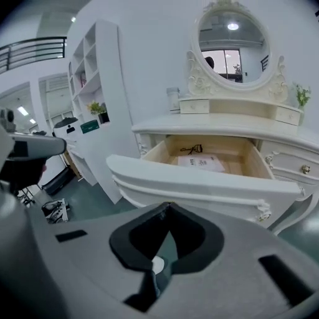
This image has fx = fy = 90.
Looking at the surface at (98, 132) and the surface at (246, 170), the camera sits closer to the surface at (246, 170).
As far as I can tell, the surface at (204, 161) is 31 cm from the camera.
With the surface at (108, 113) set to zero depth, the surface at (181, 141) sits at -34 cm.
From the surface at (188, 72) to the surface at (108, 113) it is 73 cm.
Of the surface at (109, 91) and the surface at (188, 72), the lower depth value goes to the surface at (188, 72).
